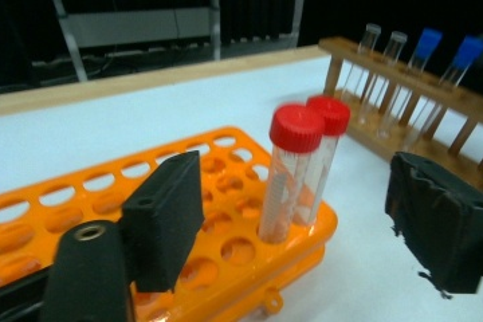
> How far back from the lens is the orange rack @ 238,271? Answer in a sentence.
From the viewpoint of this photo, the orange rack @ 238,271 is 14.2 cm away.
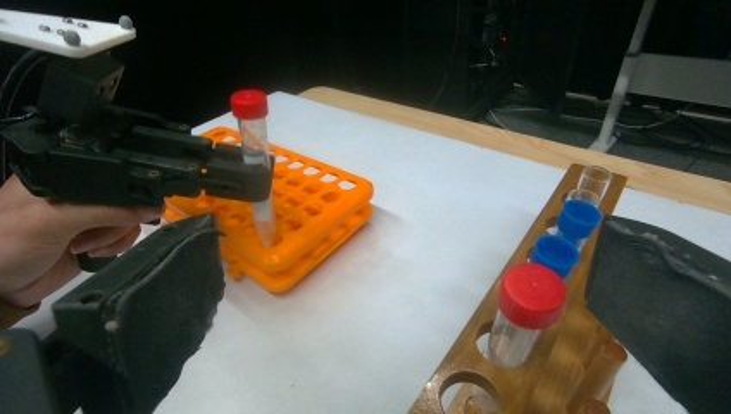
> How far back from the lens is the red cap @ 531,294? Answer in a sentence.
From the viewpoint of this photo, the red cap @ 531,294 is 12.3 cm away.
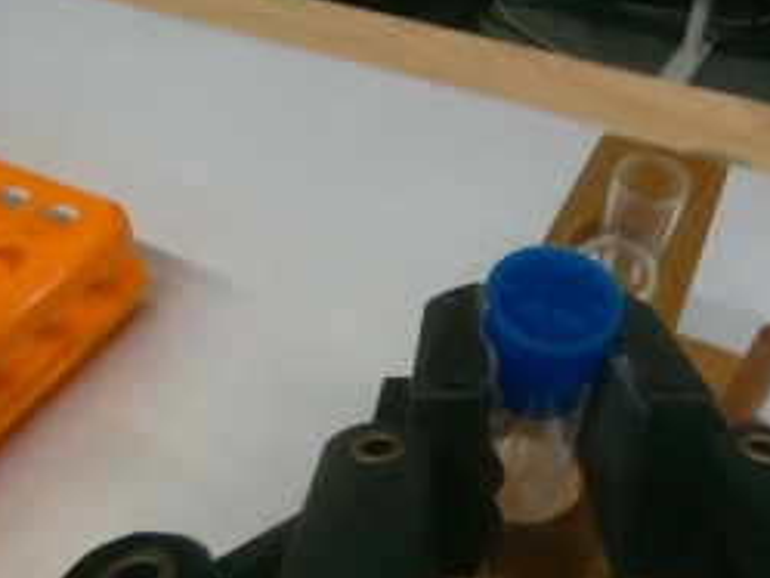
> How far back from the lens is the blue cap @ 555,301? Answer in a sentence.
From the viewpoint of this photo, the blue cap @ 555,301 is 9.2 cm away.
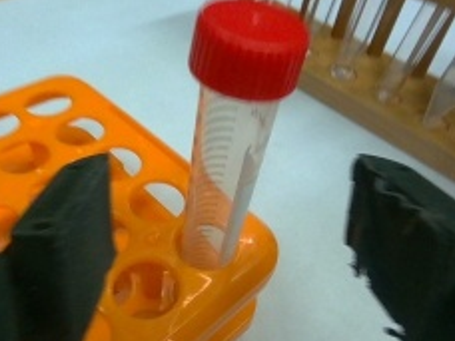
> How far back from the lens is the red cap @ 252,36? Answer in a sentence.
From the viewpoint of this photo, the red cap @ 252,36 is 7.5 cm away.
